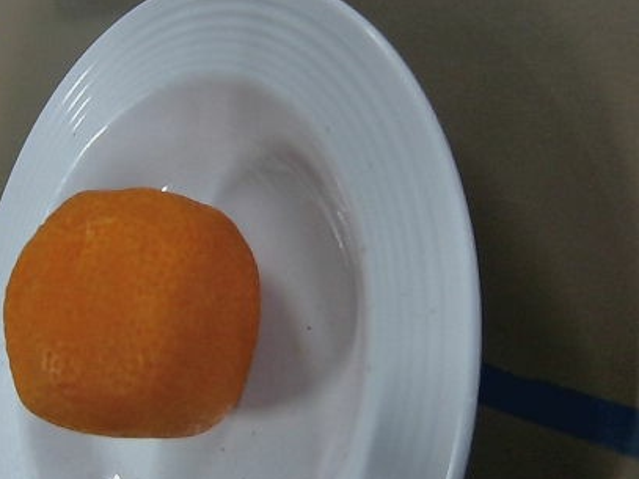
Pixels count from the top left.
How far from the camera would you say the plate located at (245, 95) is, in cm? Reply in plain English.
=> Along the camera's viewing axis, the plate located at (245, 95) is 21 cm out.
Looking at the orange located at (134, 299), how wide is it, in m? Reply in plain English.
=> In reality, the orange located at (134, 299) is 0.07 m wide.
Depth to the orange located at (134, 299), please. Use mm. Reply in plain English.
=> The distance between the lens and the orange located at (134, 299) is 179 mm.
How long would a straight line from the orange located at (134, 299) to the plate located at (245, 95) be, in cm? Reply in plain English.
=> The real-world distance between the orange located at (134, 299) and the plate located at (245, 95) is approximately 7 cm.
